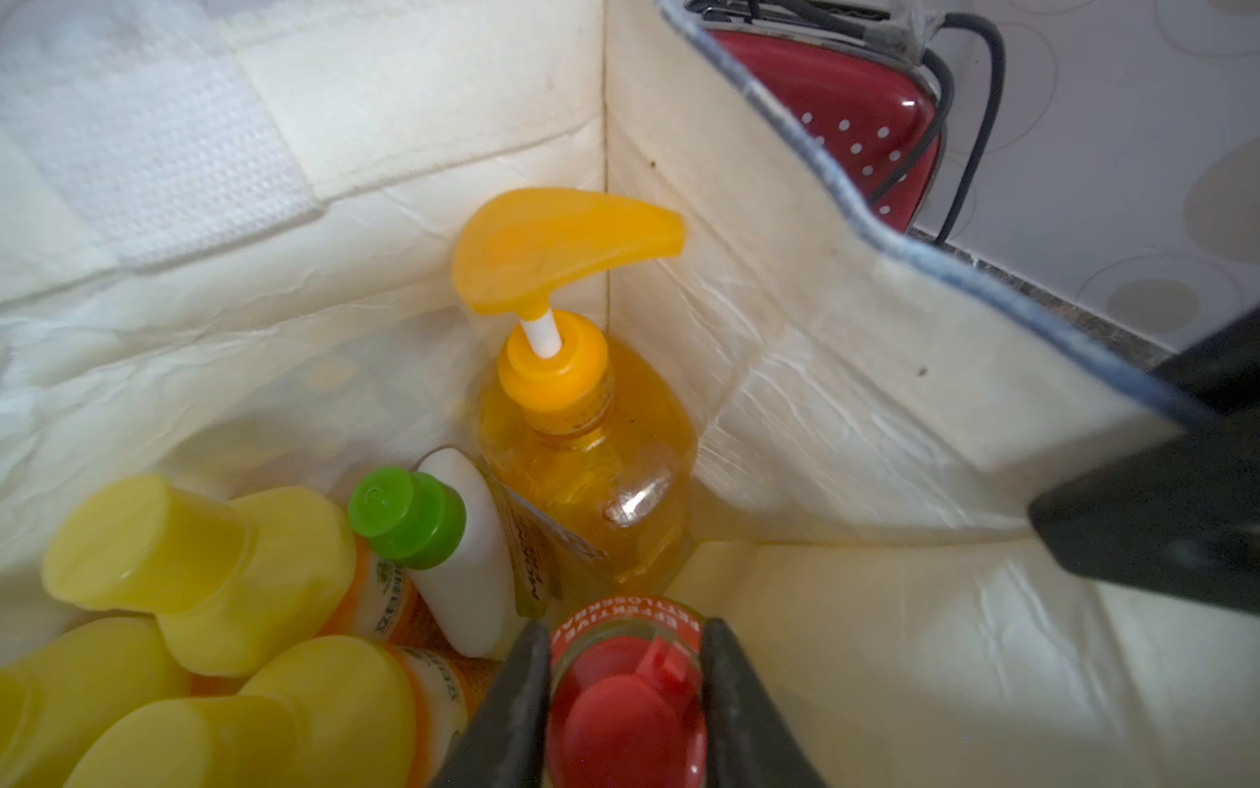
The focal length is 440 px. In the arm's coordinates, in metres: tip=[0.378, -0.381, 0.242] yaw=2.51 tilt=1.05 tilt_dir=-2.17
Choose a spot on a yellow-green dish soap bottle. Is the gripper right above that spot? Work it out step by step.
Yellow-green dish soap bottle: at (624, 716)
Where the gripper would land: (625, 642)
Offset right in the image ≈ 0.002 m
Offset up in the image ≈ -0.012 m
Image right, in the arm's axes = (cos(yaw), sin(yaw)) = (cos(2.51), sin(2.51)) = (-0.807, 0.590)
Image up, in the arm's axes = (-sin(yaw), cos(yaw)) = (-0.590, -0.807)
Move = offset right · image right + offset up · image up = 0.002 · (-0.807, 0.590) + (-0.012) · (-0.590, -0.807) = (0.005, 0.011) m
New position = tip + move = (0.378, -0.381) + (0.005, 0.011) = (0.383, -0.370) m
Distance to move = √(0.005² + 0.011²) = 0.012 m
Lined up (within 0.02 m)? 0.012 < 0.02, so yes
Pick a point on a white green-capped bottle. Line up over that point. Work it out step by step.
White green-capped bottle: at (464, 546)
Where the gripper would land: (625, 642)
Offset right in the image ≈ -0.064 m
Offset up in the image ≈ 0.036 m
Image right, in the arm's axes = (cos(yaw), sin(yaw)) = (cos(2.51), sin(2.51)) = (-0.807, 0.590)
Image up, in the arm's axes = (-sin(yaw), cos(yaw)) = (-0.590, -0.807)
Move = offset right · image right + offset up · image up = -0.064 · (-0.807, 0.590) + 0.036 · (-0.590, -0.807) = (0.030, -0.067) m
New position = tip + move = (0.378, -0.381) + (0.030, -0.067) = (0.408, -0.448) m
Distance to move = √(0.030² + (-0.067)²) = 0.073 m
Lined up before moving (within 0.02 m)? 0.073 ≥ 0.02, so no
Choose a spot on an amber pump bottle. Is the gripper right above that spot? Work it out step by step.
Amber pump bottle: at (587, 450)
Where the gripper would land: (625, 642)
Offset right in the image ≈ -0.016 m
Offset up in the image ≈ 0.060 m
Image right, in the arm's axes = (cos(yaw), sin(yaw)) = (cos(2.51), sin(2.51)) = (-0.807, 0.590)
Image up, in the arm's axes = (-sin(yaw), cos(yaw)) = (-0.590, -0.807)
Move = offset right · image right + offset up · image up = -0.016 · (-0.807, 0.590) + 0.060 · (-0.590, -0.807) = (-0.022, -0.058) m
New position = tip + move = (0.378, -0.381) + (-0.022, -0.058) = (0.356, -0.439) m
Distance to move = √((-0.022)² + (-0.058)²) = 0.062 m
Lined up (within 0.02 m)? 0.062 ≥ 0.02, so no
